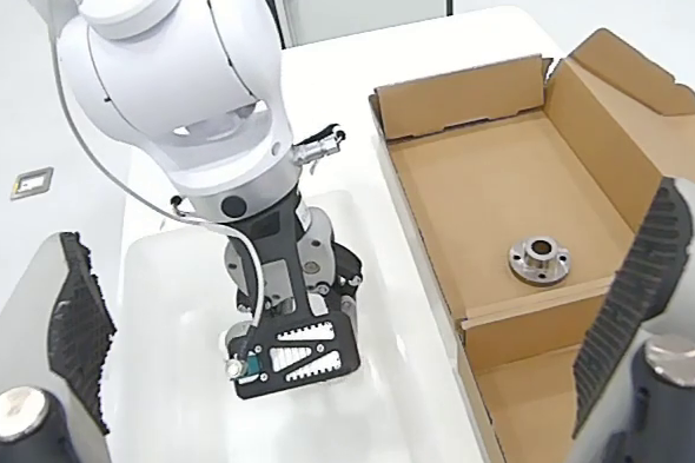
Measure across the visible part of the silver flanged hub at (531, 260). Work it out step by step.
True span ≈ 5.7 cm
Opposite edges: (509, 260), (569, 260)
Apparent span = 569 − 509 = 60 px
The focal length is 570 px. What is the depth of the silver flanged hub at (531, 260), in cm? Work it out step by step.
Distance from the camera = focal length × true span ÷ apparent span = 570 × 5.7 ÷ 60 = 54.1 cm
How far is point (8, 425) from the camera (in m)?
0.073
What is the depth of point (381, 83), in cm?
76.7
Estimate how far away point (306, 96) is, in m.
0.765
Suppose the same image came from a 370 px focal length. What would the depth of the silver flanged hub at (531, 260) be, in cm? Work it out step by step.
Distance from the camera = focal length × true span ÷ apparent span = 370 × 5.7 ÷ 60 = 35.1 cm
